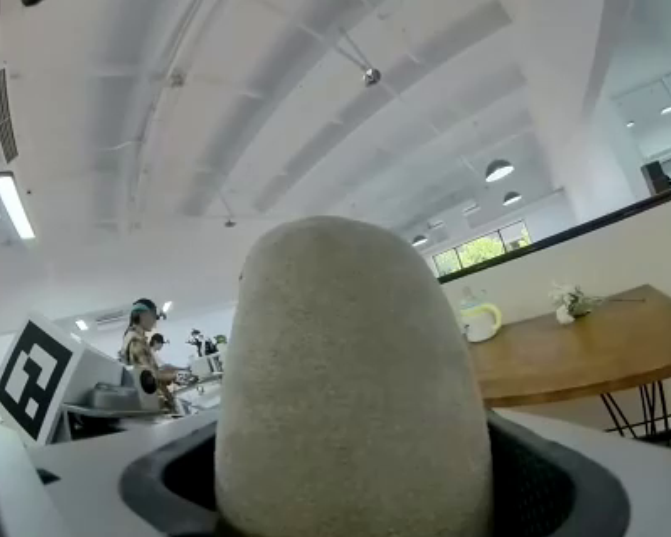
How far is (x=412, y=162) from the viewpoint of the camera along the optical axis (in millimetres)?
4722

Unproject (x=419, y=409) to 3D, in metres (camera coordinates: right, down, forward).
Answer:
(0.026, 0.044, 0.070)

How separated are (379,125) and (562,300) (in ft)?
12.862

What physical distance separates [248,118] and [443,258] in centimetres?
534.8

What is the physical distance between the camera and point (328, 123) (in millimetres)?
3564

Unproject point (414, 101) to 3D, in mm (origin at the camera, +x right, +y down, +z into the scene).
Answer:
(1140, -2557, 3390)

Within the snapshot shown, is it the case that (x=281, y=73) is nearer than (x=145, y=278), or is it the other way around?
(x=281, y=73)

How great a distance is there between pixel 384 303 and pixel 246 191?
4.738 metres

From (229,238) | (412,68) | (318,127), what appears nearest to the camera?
(412,68)

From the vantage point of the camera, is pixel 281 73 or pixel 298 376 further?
pixel 281 73

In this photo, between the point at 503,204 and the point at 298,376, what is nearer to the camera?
the point at 298,376

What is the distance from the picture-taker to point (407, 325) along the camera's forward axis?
8.3cm

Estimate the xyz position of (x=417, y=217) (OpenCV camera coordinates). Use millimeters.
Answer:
(2233, -1408, 6664)

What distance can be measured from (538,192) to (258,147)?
5.959 meters

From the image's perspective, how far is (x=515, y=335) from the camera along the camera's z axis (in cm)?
74.4

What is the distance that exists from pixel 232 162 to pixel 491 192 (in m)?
5.726

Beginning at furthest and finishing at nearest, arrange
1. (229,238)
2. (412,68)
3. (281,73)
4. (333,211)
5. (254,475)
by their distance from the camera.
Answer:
(333,211) → (229,238) → (412,68) → (281,73) → (254,475)

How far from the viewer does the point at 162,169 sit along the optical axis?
310.7 centimetres

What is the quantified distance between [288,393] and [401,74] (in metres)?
4.051

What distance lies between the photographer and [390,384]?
7.3 cm

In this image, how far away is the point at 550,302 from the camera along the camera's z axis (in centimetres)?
79.5

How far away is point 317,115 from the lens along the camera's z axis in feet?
10.903

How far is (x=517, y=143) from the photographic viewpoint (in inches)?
170.34
